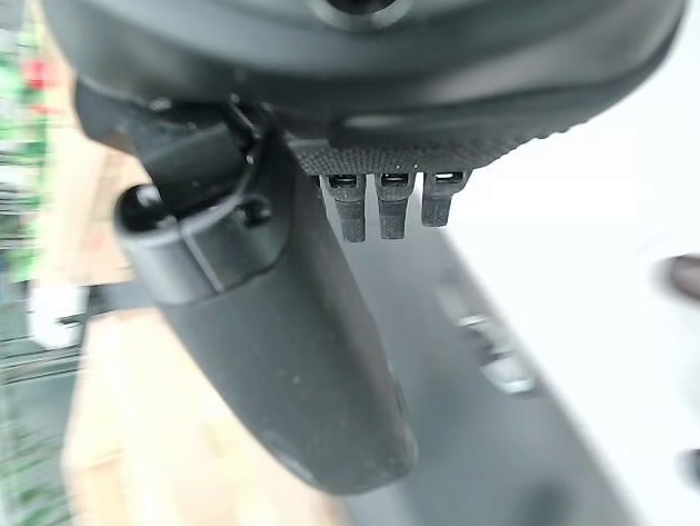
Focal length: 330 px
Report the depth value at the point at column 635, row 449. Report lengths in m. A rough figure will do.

Roughly 0.46 m

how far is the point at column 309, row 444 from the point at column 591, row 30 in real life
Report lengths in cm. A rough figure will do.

Roughly 9 cm

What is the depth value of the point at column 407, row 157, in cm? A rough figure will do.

Roughly 8 cm

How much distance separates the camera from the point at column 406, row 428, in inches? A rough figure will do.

Roughly 4 in

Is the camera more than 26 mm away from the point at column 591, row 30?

Yes

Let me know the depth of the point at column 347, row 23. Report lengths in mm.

Roughly 40 mm

